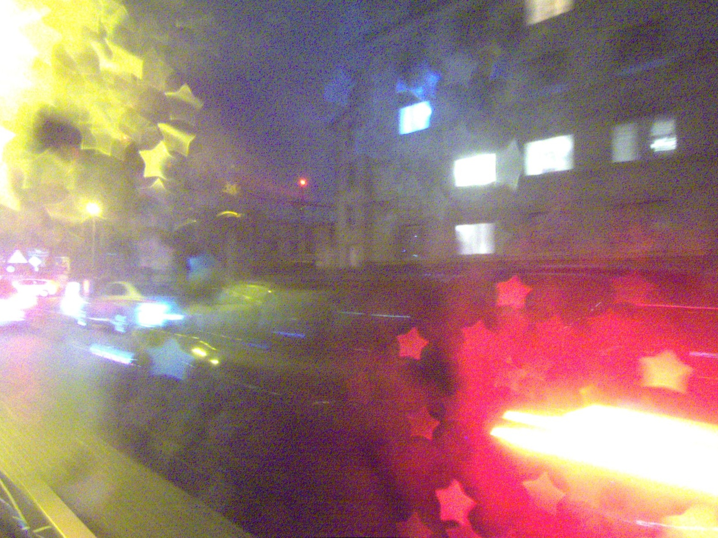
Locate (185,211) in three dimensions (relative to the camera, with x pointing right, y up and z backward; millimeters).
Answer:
(-21829, 7005, -56219)

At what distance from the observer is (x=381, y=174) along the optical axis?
22688 millimetres

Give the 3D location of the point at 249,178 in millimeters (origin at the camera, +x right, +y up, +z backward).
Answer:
(-4128, 3322, -16887)

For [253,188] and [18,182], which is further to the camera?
[18,182]

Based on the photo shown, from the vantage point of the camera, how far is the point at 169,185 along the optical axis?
78.8ft

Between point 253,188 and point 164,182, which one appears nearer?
point 253,188

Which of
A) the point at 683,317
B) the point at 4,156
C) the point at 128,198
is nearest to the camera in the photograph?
the point at 683,317

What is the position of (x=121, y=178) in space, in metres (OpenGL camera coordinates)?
(-13.83, 5.11, -26.02)

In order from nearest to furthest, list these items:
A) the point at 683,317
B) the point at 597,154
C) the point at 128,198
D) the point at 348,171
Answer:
1. the point at 683,317
2. the point at 597,154
3. the point at 128,198
4. the point at 348,171

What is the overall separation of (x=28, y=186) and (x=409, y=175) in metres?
18.1

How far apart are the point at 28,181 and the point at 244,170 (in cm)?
1256

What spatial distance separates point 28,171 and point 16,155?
890mm

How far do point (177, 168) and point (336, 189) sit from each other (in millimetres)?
12798

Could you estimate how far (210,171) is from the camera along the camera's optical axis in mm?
17731

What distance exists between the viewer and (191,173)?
26.5 meters

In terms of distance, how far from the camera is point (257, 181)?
18191 millimetres

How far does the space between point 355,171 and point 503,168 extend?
15.5 metres

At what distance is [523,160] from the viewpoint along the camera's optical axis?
17.9 m

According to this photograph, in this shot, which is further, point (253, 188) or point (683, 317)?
point (253, 188)

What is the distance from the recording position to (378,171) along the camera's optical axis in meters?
22.8

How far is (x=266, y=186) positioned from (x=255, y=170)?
75cm

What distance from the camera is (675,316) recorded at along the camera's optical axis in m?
1.56

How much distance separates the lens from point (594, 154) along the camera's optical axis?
16.2 m
